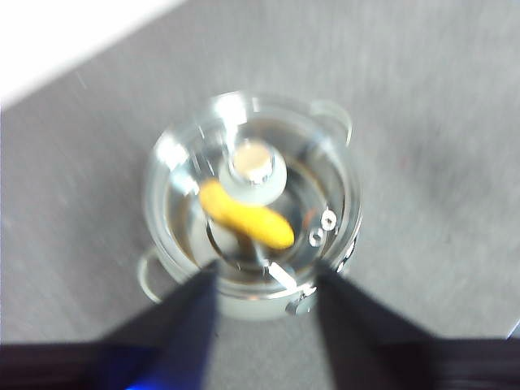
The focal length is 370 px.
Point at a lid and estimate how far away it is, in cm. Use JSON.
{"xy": [301, 166], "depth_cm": 46.1}
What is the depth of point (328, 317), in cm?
10.7
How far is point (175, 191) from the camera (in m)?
0.424
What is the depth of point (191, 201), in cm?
46.2
